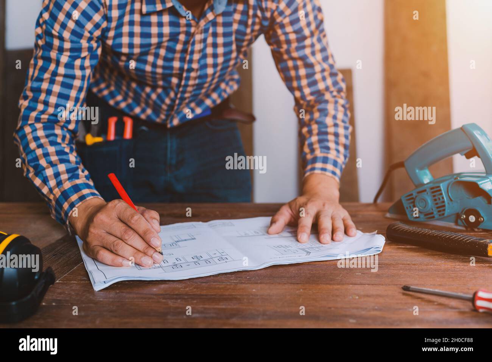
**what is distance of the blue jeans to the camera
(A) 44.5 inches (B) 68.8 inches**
A

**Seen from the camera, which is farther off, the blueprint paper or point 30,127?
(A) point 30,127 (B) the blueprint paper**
A

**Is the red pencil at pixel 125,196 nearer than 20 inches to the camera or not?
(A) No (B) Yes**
A

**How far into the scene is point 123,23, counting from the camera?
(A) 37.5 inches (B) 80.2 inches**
A

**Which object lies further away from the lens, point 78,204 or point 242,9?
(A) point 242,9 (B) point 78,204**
A

